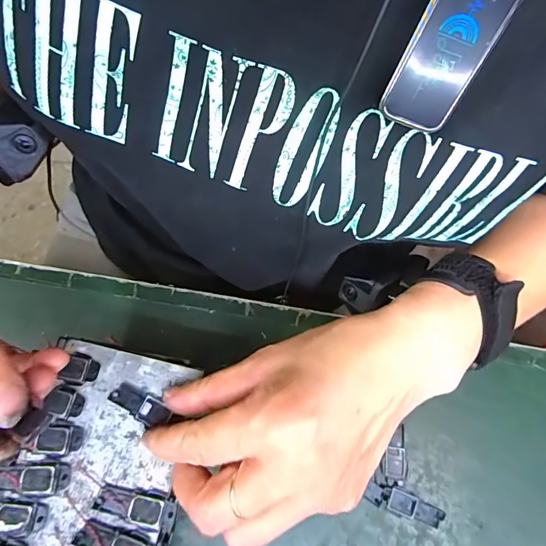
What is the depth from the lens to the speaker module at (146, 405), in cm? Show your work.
Edge pixels: (121, 383), (174, 423)
Actual span across the line of sight ≈ 3.6 cm
Span in pixels = √((174 - 121)² + (423 - 383)²) = 66 px
Focal length ≈ 410 px
Depth = focal length × actual span / span in pixels = 410 × 3.6 / 66 = 22.4 cm
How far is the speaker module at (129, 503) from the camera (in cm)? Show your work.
Edge pixels: (96, 497), (174, 516)
Actual span across the line of sight ≈ 4.0 cm
Span in pixels = √((174 - 96)² + (516 - 497)²) = 80 px
Depth = focal length × actual span / span in pixels = 410 × 4.0 / 80 = 20.5 cm
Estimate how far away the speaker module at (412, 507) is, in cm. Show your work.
Edge pixels: (388, 497), (443, 519)
Actual span across the line of sight ≈ 3.7 cm
Span in pixels = √((443 - 388)² + (519 - 497)²) = 59 px
Depth = focal length × actual span / span in pixels = 410 × 3.7 / 59 = 25.7 cm
